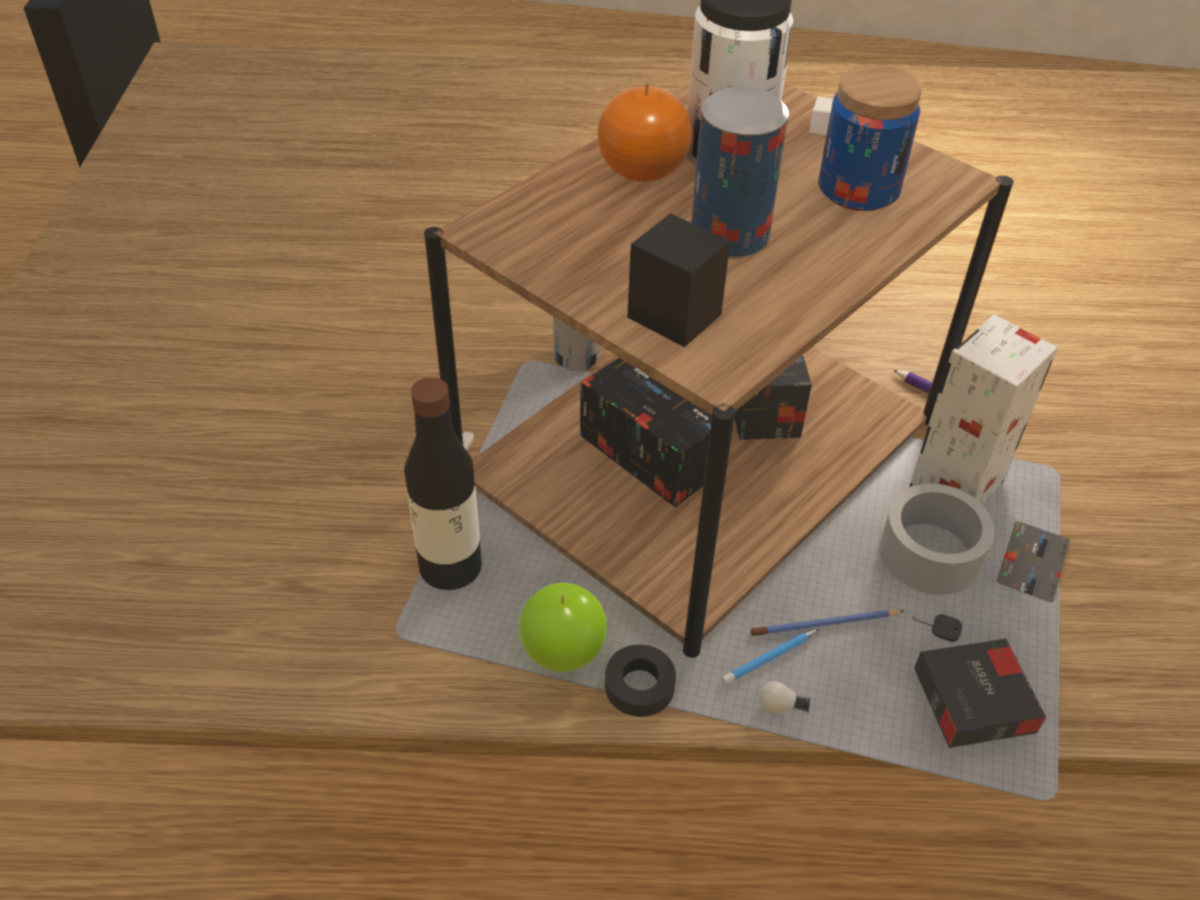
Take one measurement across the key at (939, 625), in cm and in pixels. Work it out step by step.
Actual span ≈ 4.5 cm
Opposite edges: (912, 616), (960, 632)
Apparent span = √((960 - 912)² + (632 - 616)²) = 51 px
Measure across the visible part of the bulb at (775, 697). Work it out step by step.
Actual span ≈ 4.2 cm
Opposite edges: (760, 690), (803, 711)
Apparent span = √((803 - 760)² + (711 - 690)²) = 48 px
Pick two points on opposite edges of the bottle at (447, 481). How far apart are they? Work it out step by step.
Actual span ≈ 5.7 cm
Opposite edges: (407, 488), (473, 478)
Apparent span = √((473 - 407)² + (488 - 478)²) = 67 px
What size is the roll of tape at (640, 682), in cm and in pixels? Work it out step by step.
Actual span ≈ 6.5 cm
Opposite edges: (640, 644), (640, 716)
Apparent span = 716 - 644 = 72 px
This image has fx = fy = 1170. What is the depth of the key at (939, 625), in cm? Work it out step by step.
Depth = focal length × actual span / apparent span = 1170 × 4.5 / 51 = 103.2 cm
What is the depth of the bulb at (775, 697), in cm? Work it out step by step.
Depth = focal length × actual span / apparent span = 1170 × 4.2 / 48 = 102.4 cm
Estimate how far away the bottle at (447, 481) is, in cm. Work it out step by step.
Depth = focal length × actual span / apparent span = 1170 × 5.7 / 67 = 99.5 cm
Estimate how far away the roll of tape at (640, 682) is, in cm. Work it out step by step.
Depth = focal length × actual span / apparent span = 1170 × 6.5 / 72 = 105.6 cm
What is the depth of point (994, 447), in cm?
108.7
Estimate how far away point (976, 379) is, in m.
1.058
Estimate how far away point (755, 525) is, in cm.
114.3
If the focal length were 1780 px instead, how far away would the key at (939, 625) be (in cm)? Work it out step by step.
Depth = focal length × actual span / apparent span = 1780 × 4.5 / 51 = 157.1 cm
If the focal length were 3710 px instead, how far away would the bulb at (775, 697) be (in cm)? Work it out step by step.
Depth = focal length × actual span / apparent span = 3710 × 4.2 / 48 = 324.6 cm
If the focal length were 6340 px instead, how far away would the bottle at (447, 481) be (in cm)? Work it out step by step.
Depth = focal length × actual span / apparent span = 6340 × 5.7 / 67 = 539.4 cm
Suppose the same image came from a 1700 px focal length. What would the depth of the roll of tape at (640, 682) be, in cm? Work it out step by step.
Depth = focal length × actual span / apparent span = 1700 × 6.5 / 72 = 153.5 cm
